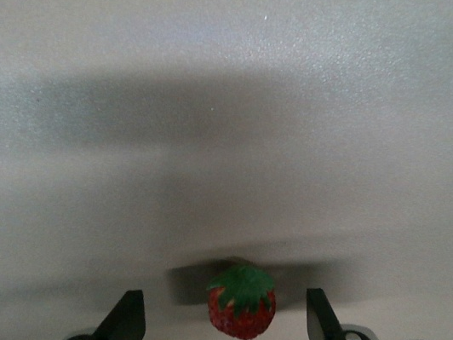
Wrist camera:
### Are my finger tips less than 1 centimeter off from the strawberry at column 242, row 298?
no

